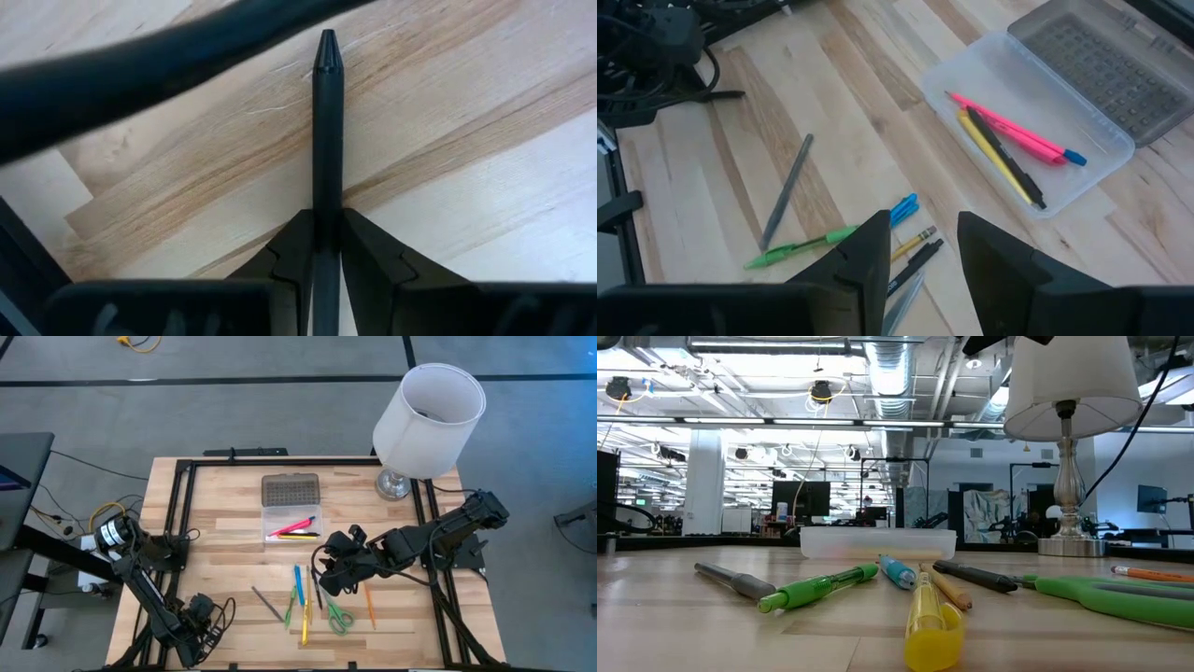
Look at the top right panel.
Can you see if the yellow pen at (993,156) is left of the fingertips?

no

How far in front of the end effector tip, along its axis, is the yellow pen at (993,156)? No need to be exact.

23 cm

